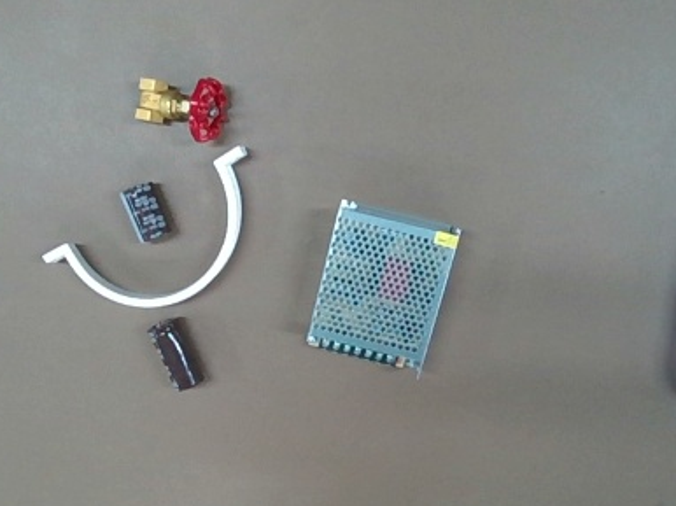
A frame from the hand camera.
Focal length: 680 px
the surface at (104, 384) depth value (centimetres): 60.9
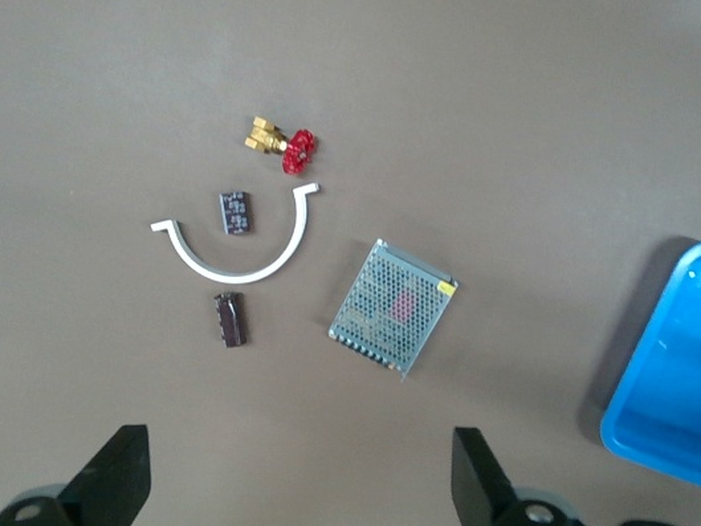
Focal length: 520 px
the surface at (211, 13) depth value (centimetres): 56.8
